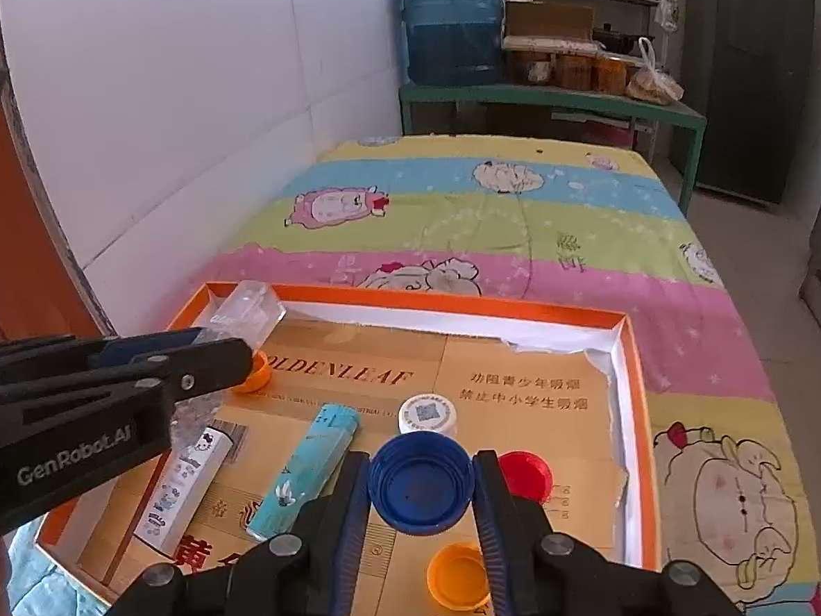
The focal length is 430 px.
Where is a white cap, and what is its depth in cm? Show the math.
Location: (428, 414)
Edges: (398, 412), (456, 417)
Size in pixels = √((456 - 398)² + (417 - 412)²) = 58 px
True size ≈ 3.0 cm
Depth = focal length · true size / size in pixels = 430 · 3.0 / 58 = 22.2 cm
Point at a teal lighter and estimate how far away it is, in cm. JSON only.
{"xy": [307, 469], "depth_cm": 19.8}
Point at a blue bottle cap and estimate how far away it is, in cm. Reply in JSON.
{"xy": [421, 487], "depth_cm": 11.9}
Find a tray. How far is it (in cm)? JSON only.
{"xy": [449, 313], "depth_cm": 26.9}
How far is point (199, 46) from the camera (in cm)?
31.6
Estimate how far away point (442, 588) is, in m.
0.161
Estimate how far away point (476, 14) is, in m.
0.827
